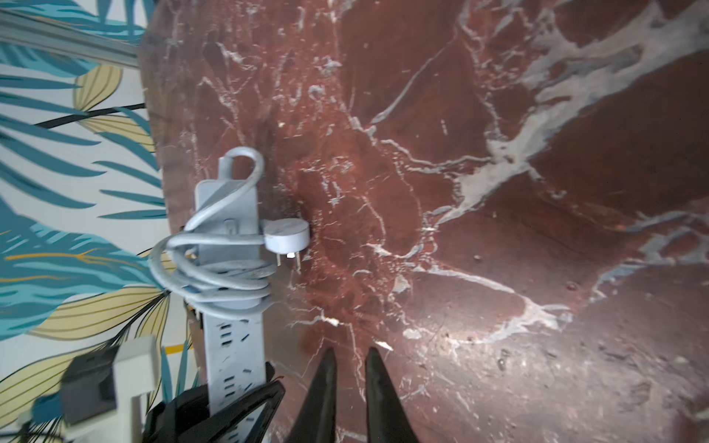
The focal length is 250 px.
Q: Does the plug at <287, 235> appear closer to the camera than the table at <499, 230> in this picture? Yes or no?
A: no
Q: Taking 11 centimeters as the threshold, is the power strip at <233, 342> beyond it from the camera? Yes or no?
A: yes
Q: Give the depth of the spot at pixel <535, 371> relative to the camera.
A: 12.4 centimeters
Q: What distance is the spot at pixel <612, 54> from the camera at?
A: 9.3 centimeters
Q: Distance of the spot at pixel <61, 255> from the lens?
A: 43.3 centimeters
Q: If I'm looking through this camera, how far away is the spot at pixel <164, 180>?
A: 45.9 centimeters
